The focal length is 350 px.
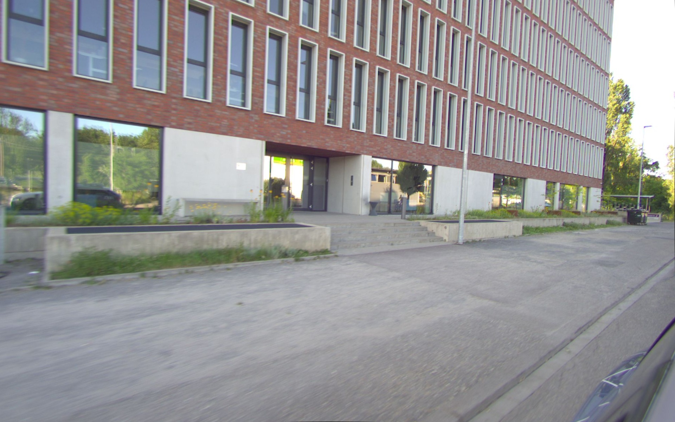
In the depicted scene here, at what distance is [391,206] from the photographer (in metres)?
20.2

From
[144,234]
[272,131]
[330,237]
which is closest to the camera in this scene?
[144,234]

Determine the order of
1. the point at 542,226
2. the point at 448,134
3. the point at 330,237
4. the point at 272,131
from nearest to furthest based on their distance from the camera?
the point at 330,237 → the point at 272,131 → the point at 542,226 → the point at 448,134

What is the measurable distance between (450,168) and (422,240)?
9.17m

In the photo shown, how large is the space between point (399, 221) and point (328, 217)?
2.56 meters

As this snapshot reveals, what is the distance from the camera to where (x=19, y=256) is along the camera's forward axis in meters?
6.37

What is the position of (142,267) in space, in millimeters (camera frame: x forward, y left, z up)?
(5777, 3146, -968)

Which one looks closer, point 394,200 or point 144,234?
point 144,234

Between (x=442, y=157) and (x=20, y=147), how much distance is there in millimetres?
17035

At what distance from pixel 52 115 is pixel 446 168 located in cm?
1678

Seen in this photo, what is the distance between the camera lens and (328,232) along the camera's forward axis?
10.0 metres

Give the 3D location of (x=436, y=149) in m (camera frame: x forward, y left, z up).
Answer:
(18.43, -5.44, 2.91)

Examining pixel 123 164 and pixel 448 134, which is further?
pixel 448 134

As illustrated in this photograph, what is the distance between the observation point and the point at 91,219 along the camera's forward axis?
7.25 m

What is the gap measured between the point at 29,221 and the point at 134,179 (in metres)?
3.57

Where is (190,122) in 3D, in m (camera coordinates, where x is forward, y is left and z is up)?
(10.90, 4.46, 2.53)

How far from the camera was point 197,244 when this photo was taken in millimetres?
6940

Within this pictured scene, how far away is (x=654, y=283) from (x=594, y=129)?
106 feet

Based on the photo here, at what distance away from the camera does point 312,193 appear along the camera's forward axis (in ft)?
60.2

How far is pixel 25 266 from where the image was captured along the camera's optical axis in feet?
19.0

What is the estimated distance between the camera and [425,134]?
1787 cm

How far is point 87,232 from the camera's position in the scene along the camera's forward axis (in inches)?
234
